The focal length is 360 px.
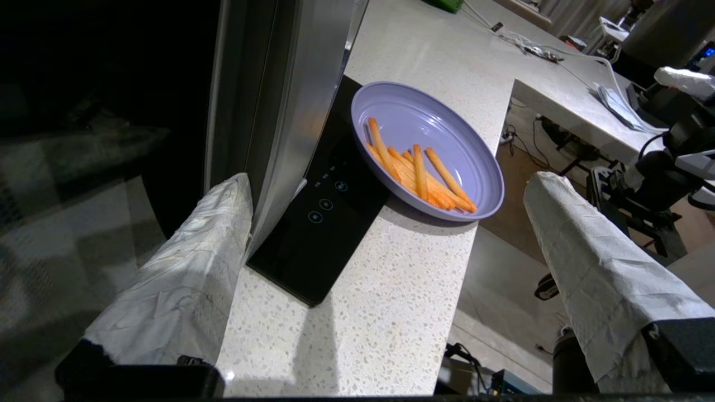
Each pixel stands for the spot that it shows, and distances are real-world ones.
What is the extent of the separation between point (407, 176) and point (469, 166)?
116mm

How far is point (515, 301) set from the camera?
144.1 cm

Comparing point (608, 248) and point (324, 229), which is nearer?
point (608, 248)

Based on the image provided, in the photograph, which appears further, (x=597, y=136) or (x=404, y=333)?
(x=597, y=136)

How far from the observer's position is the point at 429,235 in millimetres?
349

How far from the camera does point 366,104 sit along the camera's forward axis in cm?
41.6

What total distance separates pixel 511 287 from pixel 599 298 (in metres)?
1.540

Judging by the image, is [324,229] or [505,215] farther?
[505,215]

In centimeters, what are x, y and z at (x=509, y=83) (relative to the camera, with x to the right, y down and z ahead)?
(29.3, -23.7, 69.7)

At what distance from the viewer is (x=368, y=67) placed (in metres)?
0.528

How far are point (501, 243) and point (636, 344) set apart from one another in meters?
1.670

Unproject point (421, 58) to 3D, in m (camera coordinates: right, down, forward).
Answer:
(0.109, -0.250, 0.613)

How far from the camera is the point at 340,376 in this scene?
0.771 feet

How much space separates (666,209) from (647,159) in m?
0.092

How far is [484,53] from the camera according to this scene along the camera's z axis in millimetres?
747

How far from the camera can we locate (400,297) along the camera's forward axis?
0.956 ft

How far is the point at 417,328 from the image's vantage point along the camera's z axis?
0.279 m

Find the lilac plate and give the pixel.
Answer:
(413, 111)
